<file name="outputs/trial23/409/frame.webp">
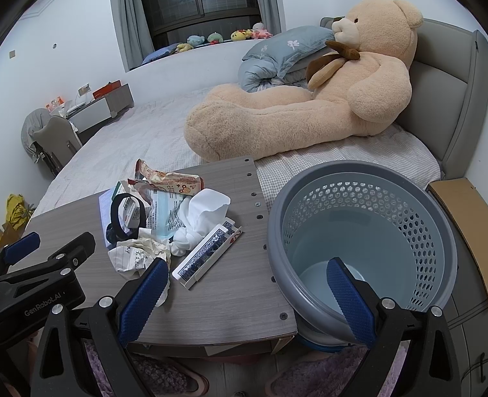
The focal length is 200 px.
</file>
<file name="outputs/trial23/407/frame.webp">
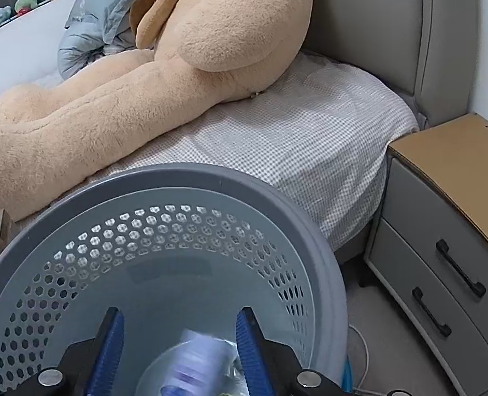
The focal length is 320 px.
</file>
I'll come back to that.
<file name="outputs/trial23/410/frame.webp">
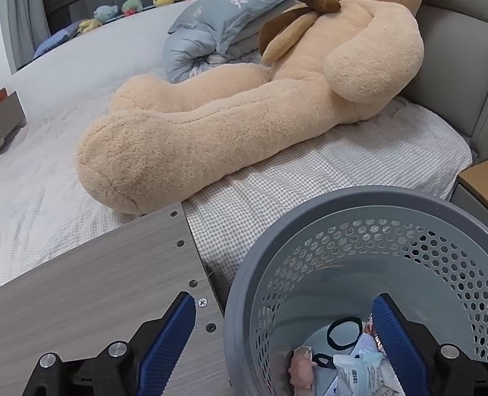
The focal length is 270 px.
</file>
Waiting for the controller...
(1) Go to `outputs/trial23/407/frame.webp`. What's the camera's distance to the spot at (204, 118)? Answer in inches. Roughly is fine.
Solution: 23 inches
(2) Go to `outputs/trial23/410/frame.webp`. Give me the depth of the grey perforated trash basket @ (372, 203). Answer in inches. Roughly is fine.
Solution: 10 inches
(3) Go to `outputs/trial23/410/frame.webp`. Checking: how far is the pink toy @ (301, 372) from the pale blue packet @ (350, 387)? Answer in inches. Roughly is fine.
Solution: 3 inches
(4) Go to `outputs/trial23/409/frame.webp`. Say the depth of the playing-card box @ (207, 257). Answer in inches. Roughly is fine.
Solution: 8 inches
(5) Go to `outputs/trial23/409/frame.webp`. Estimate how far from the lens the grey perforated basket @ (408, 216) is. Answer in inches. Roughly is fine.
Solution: 10 inches
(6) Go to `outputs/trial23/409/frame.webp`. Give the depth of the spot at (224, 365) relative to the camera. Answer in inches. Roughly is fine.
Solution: 22 inches
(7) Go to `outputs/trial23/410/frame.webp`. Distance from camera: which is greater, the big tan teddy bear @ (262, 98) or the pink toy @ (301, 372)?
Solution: the big tan teddy bear
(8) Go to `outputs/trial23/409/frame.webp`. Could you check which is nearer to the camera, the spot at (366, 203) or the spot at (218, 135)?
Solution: the spot at (366, 203)
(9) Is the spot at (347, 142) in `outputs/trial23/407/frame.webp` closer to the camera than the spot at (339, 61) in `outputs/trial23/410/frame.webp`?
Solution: nope
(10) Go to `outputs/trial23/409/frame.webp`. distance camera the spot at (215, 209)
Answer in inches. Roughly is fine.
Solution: 10 inches
